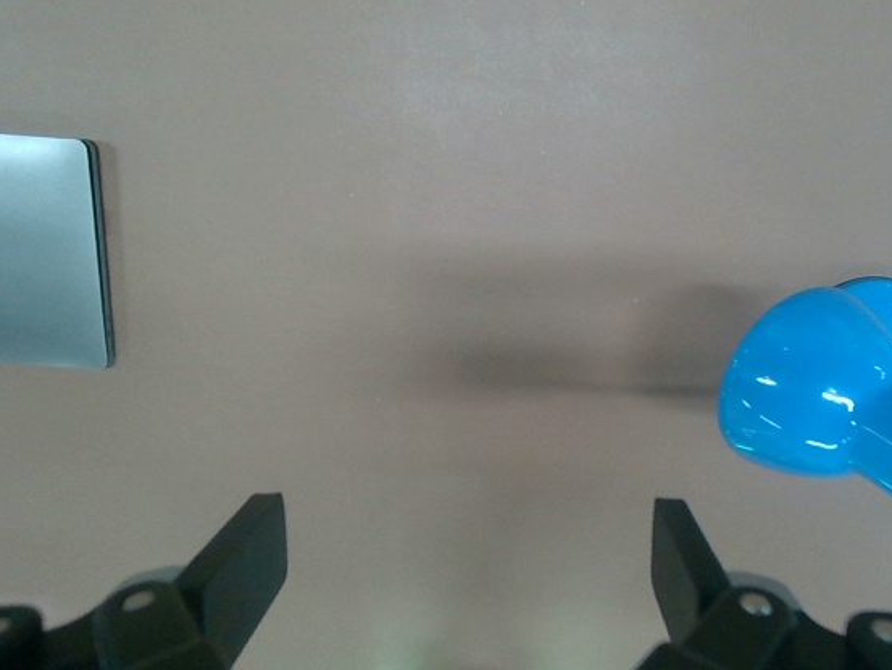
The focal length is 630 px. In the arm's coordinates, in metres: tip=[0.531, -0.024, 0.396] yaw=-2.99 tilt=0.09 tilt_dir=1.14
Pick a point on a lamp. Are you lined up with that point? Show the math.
Lamp: at (868, 412)
Going straight down, the gripper lands at: (522, 266)
Offset right in the picture ≈ 0.180 m
Offset up in the picture ≈ -0.033 m
Picture right, in the arm's axes = (cos(yaw), sin(yaw)) = (cos(-2.99), sin(-2.99)) = (-0.989, -0.151)
Picture up, in the arm's axes = (-sin(yaw), cos(yaw)) = (0.151, -0.989)
Move = offset right × picture right + offset up × picture up = 0.180 × (-0.989, -0.151) + (-0.033) × (0.151, -0.989) = (-0.183, 0.005) m
Target = tip + move = (0.531, -0.024) + (-0.183, 0.005) = (0.348, -0.019) m
Length of the move = √((-0.183)² + 0.005²) = 0.183 m
Lined up (within 0.02 m)? 0.183 ≥ 0.02, so no
